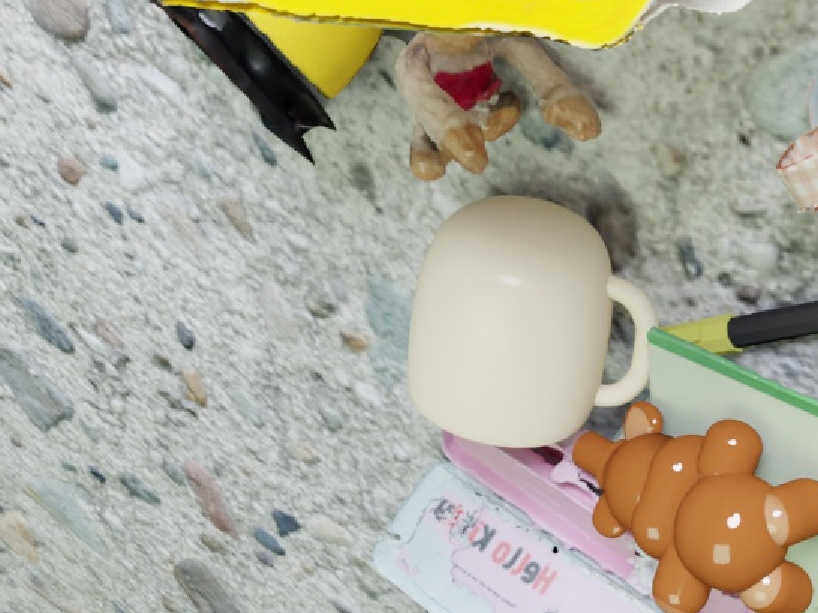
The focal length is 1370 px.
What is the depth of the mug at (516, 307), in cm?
65.8
